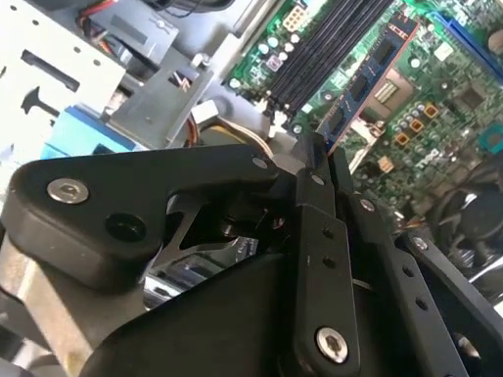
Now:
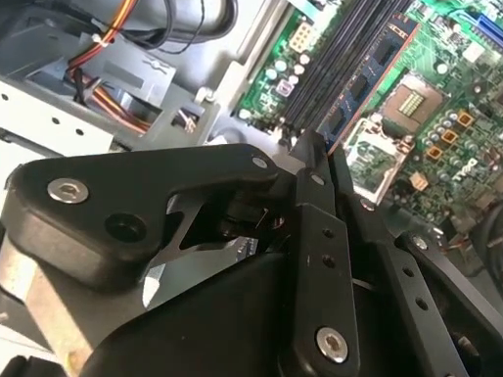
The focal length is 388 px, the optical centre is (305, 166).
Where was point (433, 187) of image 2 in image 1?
[397, 172]
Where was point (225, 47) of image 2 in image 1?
[224, 19]
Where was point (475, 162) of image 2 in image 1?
[436, 152]
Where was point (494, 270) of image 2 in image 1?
[442, 244]
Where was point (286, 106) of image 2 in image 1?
[273, 80]
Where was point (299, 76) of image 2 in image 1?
[289, 54]
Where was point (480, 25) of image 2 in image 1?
[451, 28]
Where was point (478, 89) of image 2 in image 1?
[444, 86]
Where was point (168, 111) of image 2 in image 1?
[165, 70]
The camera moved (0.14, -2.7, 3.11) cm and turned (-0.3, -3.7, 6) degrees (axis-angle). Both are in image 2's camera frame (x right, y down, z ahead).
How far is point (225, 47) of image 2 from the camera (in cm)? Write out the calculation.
Match in image 1: (224, 19)
Lens distortion: small
With the camera's turn undone = (224, 19) rotated by (0.3, 3.7, -6) degrees = (235, 26)
Shift in y = 26 - 47 = -21 px
Pixels from centre = 26 - 166 = -140 px
Depth = (focal length × move down - pixels from centre × move ahead) / shift = (388 × (-2.7) - (-140) × 3.11) / (-21) = (-1047.6 - (-435.4)) / (-21) = -612.2 / (-21) = 29.2 cm
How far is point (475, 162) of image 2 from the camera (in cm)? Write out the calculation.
Match in image 1: (436, 152)
Lens distortion: small
With the camera's turn undone = (436, 152) rotated by (0.3, 3.7, -6) degrees = (462, 134)
Shift in y = 134 - 162 = -28 px
Pixels from centre = 134 - 166 = -32 px
Depth = (focal length × move down - pixels from centre × move ahead) / shift = (388 × (-2.7) - (-32) × 3.11) / (-28) = (-1047.6 - (-99.52)) / (-28) = -948.08 / (-28) = 33.9 cm
